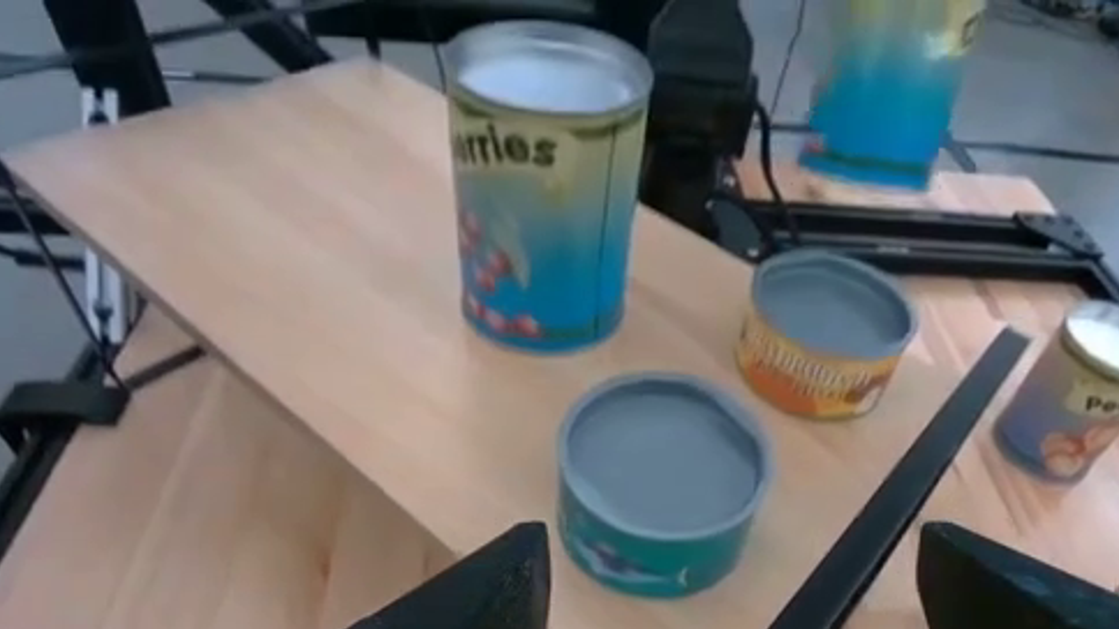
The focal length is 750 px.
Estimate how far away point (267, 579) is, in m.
0.369
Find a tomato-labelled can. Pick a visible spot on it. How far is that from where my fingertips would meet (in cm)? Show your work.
Where the fingertips would meet: at (745, 550), depth ≈ 10.9 cm
Tomato-labelled can: at (831, 315), depth ≈ 29.1 cm
Ahead = object depth - fingertip depth = 29.1 - 10.9 = 18.2 cm
Right of the fingertips ≈ 5.1 cm
Down from the fingertips ≈ -6.0 cm
Total distance = √(ahead² + right² + down²) = √(18.2² + 5.1² + (-6.0)²) = 19.8 cm
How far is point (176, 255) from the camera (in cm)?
30.2
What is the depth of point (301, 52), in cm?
44.7
